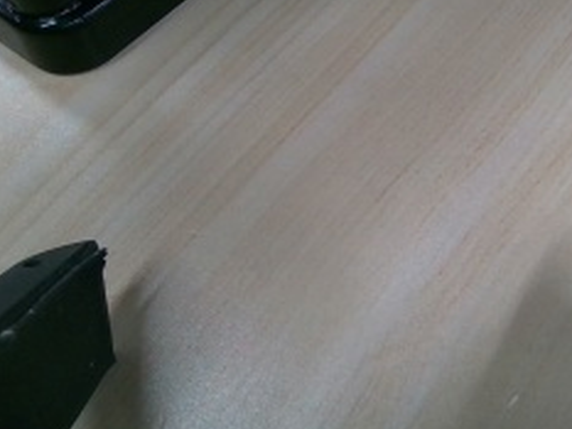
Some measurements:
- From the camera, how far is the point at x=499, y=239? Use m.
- approximately 0.106 m
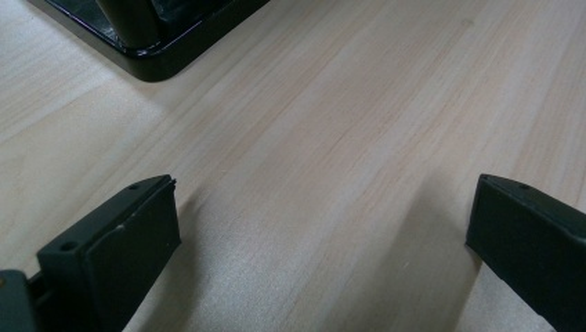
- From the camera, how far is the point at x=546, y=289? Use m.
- approximately 0.064 m
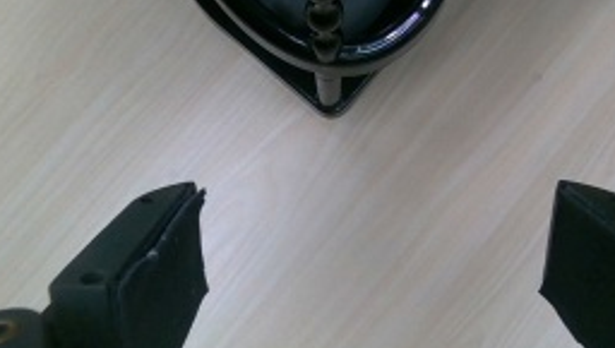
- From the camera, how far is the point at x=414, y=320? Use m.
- approximately 0.347 m
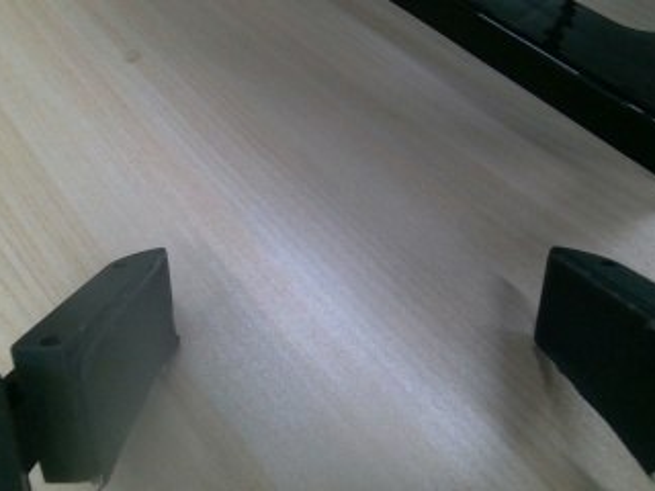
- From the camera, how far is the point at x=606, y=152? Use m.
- approximately 0.127 m
